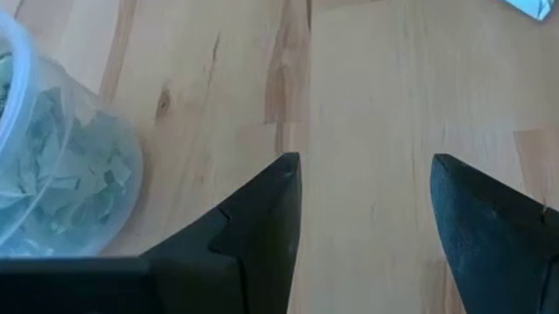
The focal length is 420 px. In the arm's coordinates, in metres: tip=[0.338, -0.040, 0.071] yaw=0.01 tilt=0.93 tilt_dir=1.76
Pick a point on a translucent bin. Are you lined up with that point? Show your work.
Translucent bin: at (42, 203)
Where the gripper would land if lowered vertically: (396, 235)
Error right in the picture ≈ -0.121 m
Error up in the picture ≈ 0.005 m
Picture right, in the arm's axes = (cos(yaw), sin(yaw)) = (cos(0.01), sin(0.01)) = (1.000, 0.010)
Picture up, in the arm's axes = (-sin(yaw), cos(yaw)) = (-0.010, 1.000)
Move = error right × picture right + error up × picture up = -0.121 × (1.000, 0.010) + 0.005 × (-0.010, 1.000) = (-0.121, 0.004) m
Target = tip + move = (0.338, -0.040) + (-0.121, 0.004) = (0.217, -0.036) m
Distance to move = √((-0.121)² + 0.004²) = 0.121 m
Lined up (within 0.02 m)? 0.121 ≥ 0.02, so no
